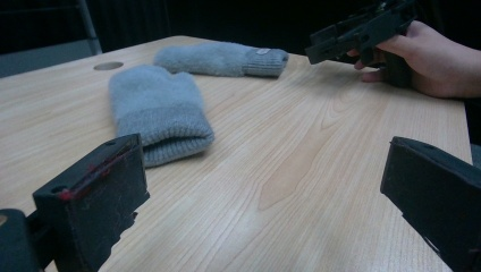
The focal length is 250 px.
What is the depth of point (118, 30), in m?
1.167
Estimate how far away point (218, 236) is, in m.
0.156
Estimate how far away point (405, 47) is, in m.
0.295
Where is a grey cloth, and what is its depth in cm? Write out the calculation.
Pixel: (155, 99)
Edges: (117, 126), (201, 98)
Apparent size = √((201 − 117)² + (126 − 98)²) = 89 px
Physical size ≈ 9.0 cm
Distance = focal length × physical size / apparent size = 250 × 9.0 / 89 = 25.3 cm
